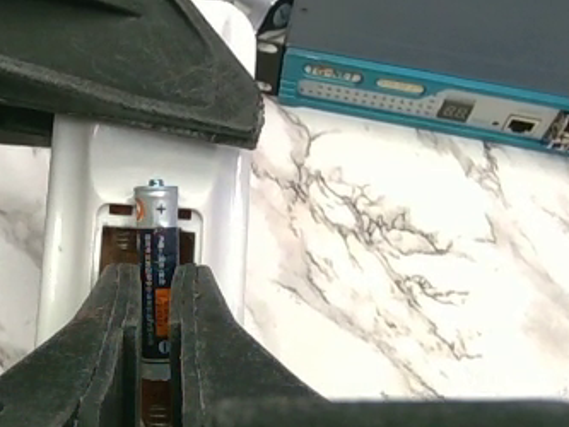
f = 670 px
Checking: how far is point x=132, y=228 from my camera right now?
From where the picture was taken, point x=132, y=228 is about 14.8 centimeters away.

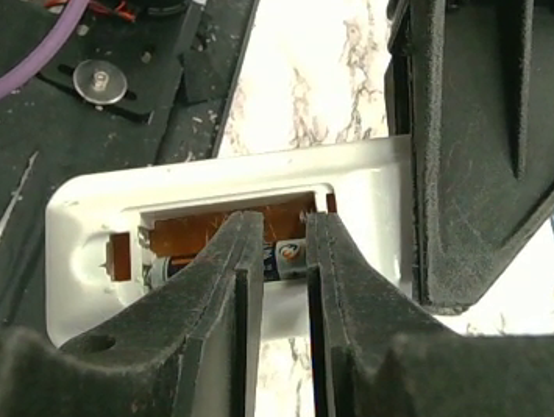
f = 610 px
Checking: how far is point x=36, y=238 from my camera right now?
From where the picture was taken, point x=36, y=238 is about 31.2 centimeters away.

